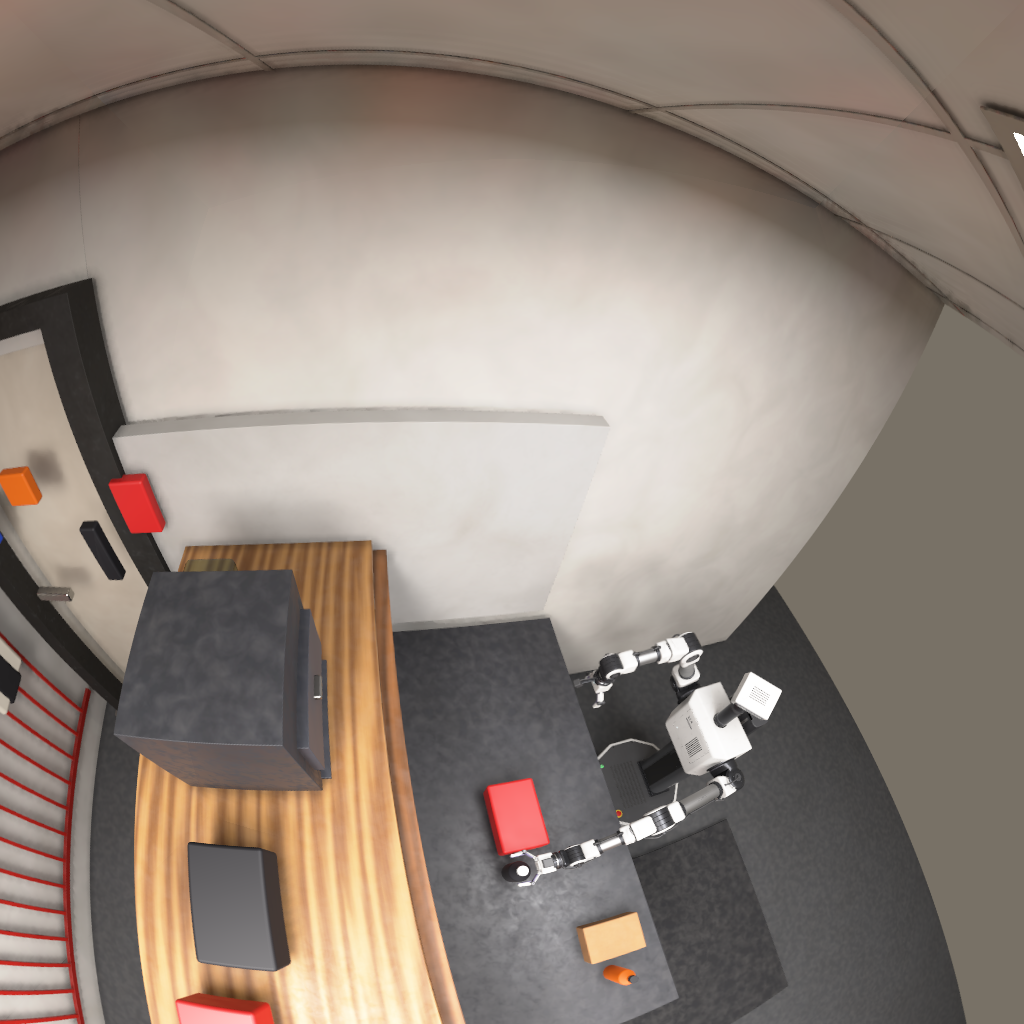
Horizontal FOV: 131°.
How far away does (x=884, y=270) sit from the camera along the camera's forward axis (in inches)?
49.17

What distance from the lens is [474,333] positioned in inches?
47.26

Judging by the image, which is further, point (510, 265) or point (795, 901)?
point (795, 901)

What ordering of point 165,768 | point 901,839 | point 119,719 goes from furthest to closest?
point 901,839 → point 165,768 → point 119,719

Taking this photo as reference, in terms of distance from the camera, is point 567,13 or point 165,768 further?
point 165,768

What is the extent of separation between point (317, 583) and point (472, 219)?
114.9cm

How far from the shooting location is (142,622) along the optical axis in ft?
2.308

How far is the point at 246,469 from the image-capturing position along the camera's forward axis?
117.2 cm

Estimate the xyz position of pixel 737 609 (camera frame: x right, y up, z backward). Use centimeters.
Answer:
(167.7, -72.5, -300.1)

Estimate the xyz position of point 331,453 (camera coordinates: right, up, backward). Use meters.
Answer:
(-0.521, 0.169, -1.219)

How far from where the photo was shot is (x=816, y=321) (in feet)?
4.562

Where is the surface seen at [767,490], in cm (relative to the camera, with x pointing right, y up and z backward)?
(131.9, 11.1, -206.1)

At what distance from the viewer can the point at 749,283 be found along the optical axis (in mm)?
1239

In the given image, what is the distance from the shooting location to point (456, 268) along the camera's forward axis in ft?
3.462

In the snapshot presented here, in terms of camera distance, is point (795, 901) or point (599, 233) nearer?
point (599, 233)

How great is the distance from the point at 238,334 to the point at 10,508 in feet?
5.105

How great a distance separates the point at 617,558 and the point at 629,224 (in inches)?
58.90

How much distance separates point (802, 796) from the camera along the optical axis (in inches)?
92.62

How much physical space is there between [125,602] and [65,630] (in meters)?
0.473

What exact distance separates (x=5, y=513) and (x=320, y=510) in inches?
66.99

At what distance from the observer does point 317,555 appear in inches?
54.98

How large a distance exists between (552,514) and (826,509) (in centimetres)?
201.5

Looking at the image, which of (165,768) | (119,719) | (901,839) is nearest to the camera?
(119,719)
